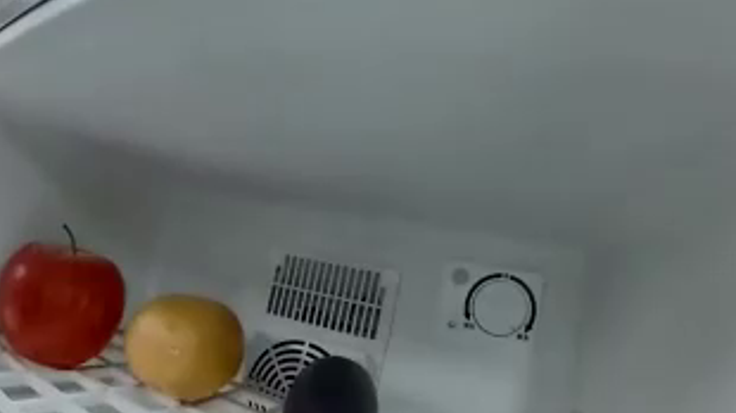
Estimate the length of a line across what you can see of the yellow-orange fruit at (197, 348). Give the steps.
Real size ≈ 6.4 cm
Opposite edges: (124, 348), (243, 348)
Size in the image = 243 - 124 = 119 px
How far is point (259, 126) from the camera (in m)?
0.148
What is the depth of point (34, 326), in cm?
16.2
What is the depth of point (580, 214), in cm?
14.2
